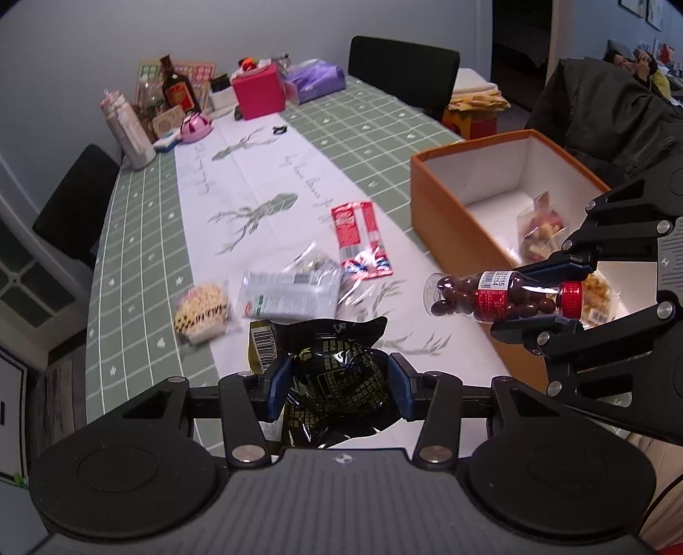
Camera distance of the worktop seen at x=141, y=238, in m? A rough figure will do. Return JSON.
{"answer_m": 0.52}
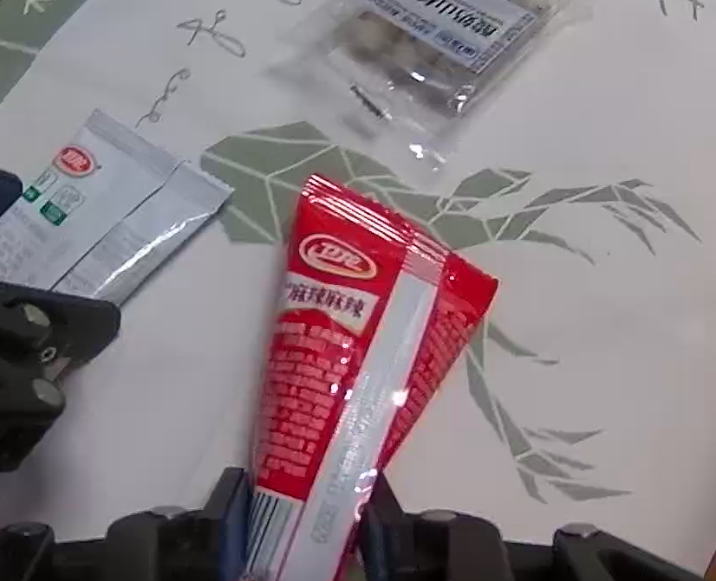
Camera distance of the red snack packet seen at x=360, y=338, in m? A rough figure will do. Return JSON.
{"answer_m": 0.14}
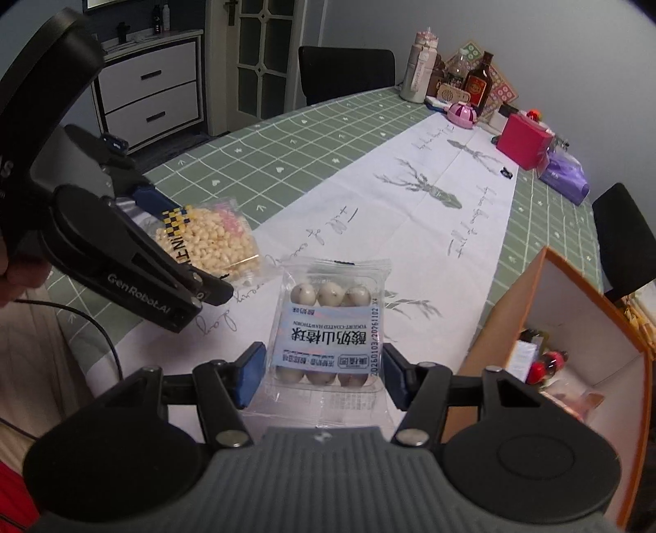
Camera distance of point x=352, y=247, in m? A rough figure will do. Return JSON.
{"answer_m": 0.38}
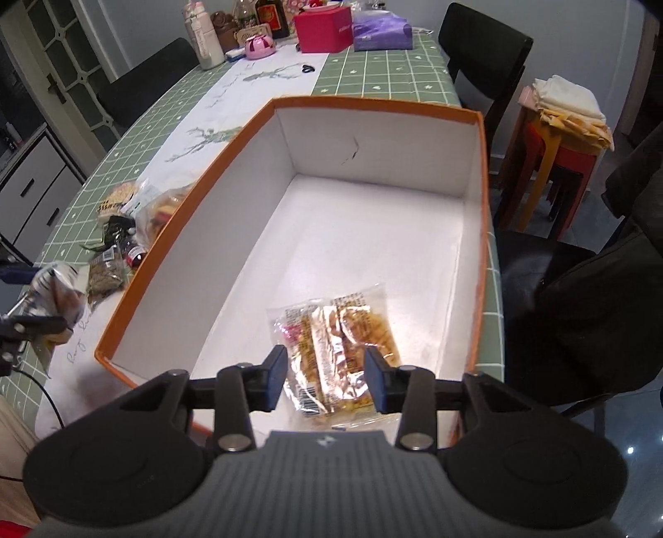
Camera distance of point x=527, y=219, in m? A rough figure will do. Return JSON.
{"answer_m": 0.92}
